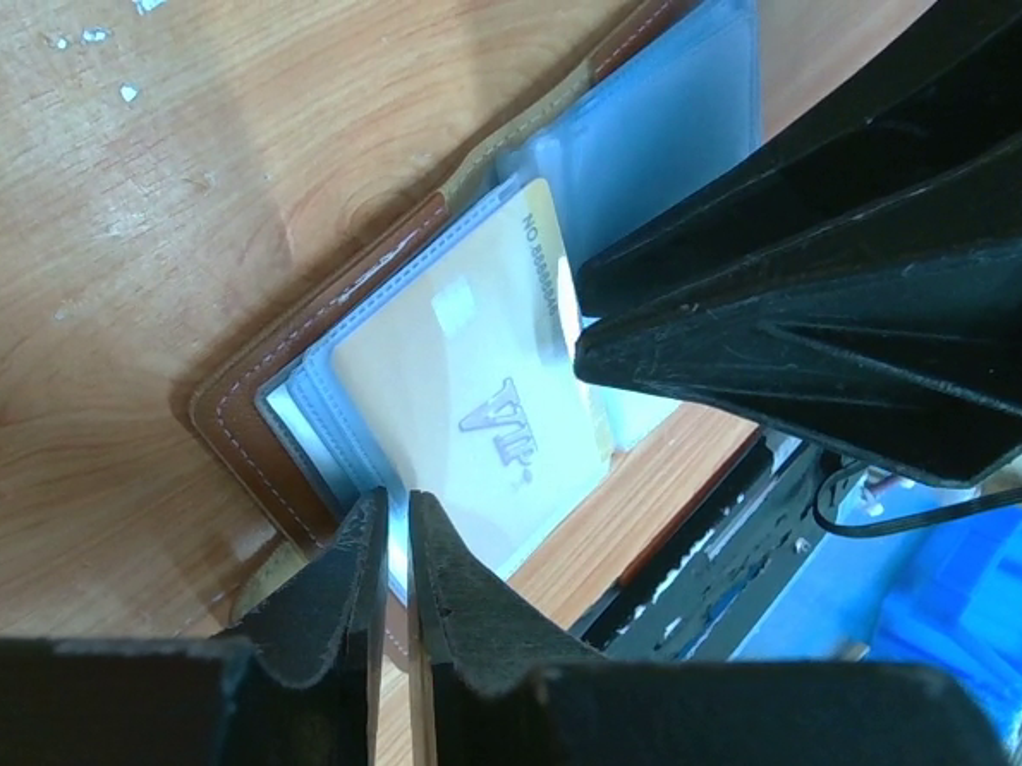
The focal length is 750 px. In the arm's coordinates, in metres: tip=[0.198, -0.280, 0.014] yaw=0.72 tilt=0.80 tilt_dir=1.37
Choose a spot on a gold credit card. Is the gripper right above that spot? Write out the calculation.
Gold credit card: pixel (483, 416)
Going straight down, the gripper lands at: (369, 488)
Gap right in the image ~ 0.022 m
Gap up in the image ~ 0.014 m
Image right, in the arm's axes = (cos(yaw), sin(yaw)) = (cos(0.72), sin(0.72)) = (0.752, 0.659)
Image up, in the arm's axes = (-sin(yaw), cos(yaw)) = (-0.659, 0.752)
Move = gap right * image right + gap up * image up = 0.022 * (0.752, 0.659) + 0.014 * (-0.659, 0.752) = (0.007, 0.025) m
Target = tip + move = (0.198, -0.280) + (0.007, 0.025) = (0.205, -0.255) m
Distance to move = sqrt(0.007**2 + 0.025**2) = 0.026 m
Lined up (within 0.02 m)? 0.026 >= 0.02, so no
